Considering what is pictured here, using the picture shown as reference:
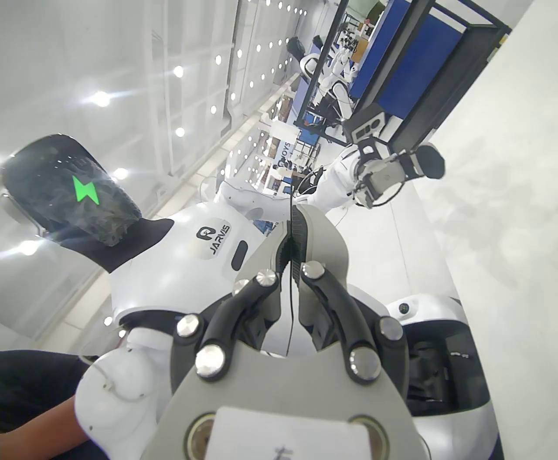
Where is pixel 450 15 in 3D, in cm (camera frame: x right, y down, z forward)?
(93.4, -113.5, 102.7)

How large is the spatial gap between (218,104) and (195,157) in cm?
135.3

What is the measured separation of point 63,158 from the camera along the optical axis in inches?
13.34

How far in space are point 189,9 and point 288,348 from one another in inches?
188.64

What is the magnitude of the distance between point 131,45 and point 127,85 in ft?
1.717

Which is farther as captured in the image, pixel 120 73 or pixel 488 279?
pixel 120 73

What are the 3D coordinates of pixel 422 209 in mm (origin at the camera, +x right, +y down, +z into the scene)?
(1045, -81, 1521)

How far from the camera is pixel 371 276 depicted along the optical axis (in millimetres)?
1740

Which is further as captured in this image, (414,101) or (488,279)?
(414,101)

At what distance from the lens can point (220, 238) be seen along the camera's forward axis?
39.0cm

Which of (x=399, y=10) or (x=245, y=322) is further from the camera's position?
(x=399, y=10)

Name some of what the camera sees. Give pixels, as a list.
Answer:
- thin black zip tie (291, 290)

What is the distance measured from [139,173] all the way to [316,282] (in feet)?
14.593

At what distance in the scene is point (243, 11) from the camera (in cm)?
411.6

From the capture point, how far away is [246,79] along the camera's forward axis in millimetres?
5180

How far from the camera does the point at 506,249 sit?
1.034 ft

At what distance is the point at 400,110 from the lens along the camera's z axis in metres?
1.451

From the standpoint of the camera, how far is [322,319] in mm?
81
